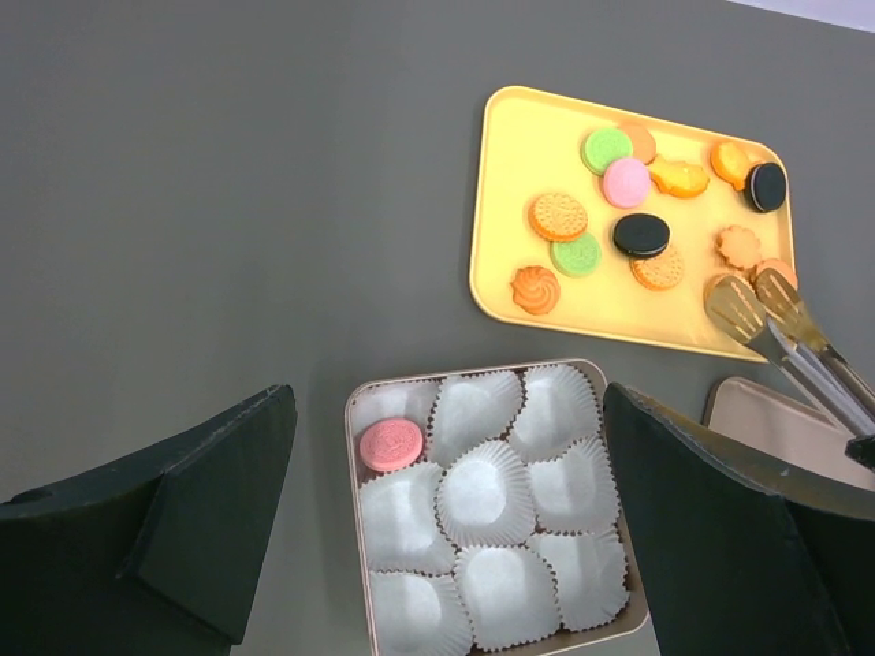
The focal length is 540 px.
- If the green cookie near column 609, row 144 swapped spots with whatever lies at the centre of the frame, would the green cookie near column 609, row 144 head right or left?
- Left
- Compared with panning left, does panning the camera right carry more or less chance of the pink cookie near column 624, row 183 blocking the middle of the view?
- More
